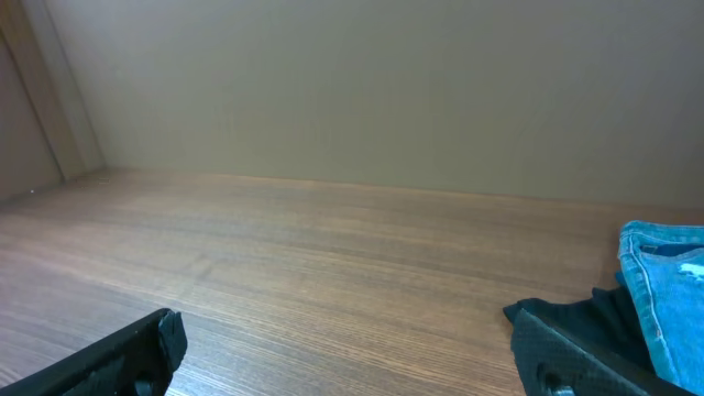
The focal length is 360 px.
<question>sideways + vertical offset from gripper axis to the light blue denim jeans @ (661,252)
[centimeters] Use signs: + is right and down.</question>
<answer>[33.3, 14.0]</answer>
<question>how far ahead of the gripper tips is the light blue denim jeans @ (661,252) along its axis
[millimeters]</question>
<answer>250</answer>
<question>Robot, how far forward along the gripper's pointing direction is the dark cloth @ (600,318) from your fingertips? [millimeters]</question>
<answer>179</answer>
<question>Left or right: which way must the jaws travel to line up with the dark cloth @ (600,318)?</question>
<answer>right</answer>
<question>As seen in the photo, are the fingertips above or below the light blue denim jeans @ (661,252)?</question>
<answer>below</answer>
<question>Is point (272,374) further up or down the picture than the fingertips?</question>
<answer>down</answer>
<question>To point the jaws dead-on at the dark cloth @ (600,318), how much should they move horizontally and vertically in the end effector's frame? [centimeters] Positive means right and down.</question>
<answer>[23.0, 16.6]</answer>
